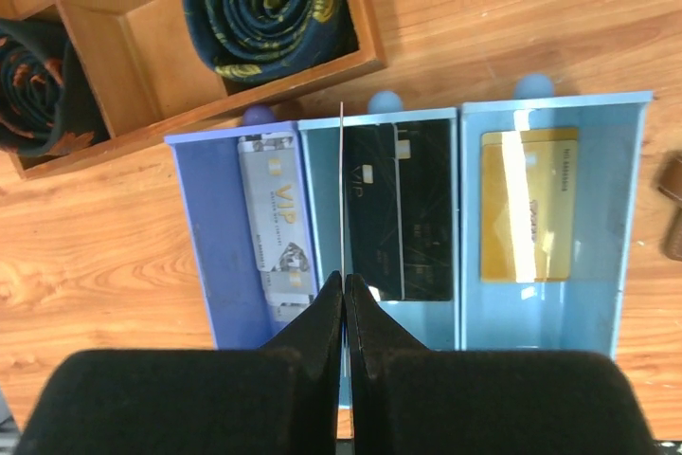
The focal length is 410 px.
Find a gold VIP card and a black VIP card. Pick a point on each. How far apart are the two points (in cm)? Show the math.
Gold VIP card: pixel (527, 156), depth ≈ 24.1 cm
Black VIP card: pixel (396, 154), depth ≈ 23.0 cm
Difference in the image plane ≈ 7.9 cm
Depth difference = 24.1 - 23.0 = 1.1 cm
Distance = √(difference in the image plane² + depth difference²) = √(7.9² + 1.1²) = 8.0 cm
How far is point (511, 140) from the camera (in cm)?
24.1
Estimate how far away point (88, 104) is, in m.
0.245
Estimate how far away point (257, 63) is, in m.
0.215
